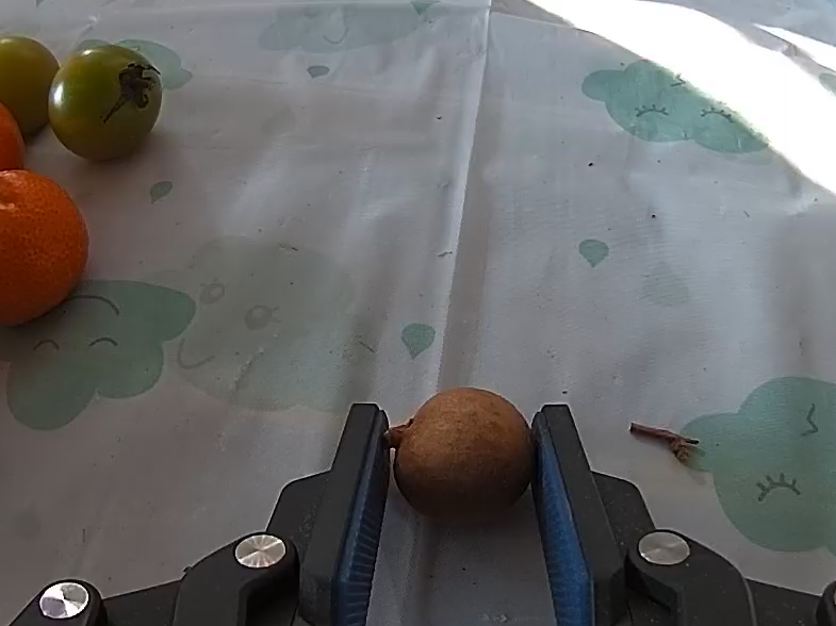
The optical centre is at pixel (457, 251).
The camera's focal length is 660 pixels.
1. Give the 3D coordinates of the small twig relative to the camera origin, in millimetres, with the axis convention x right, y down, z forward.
(44, 37, 128)
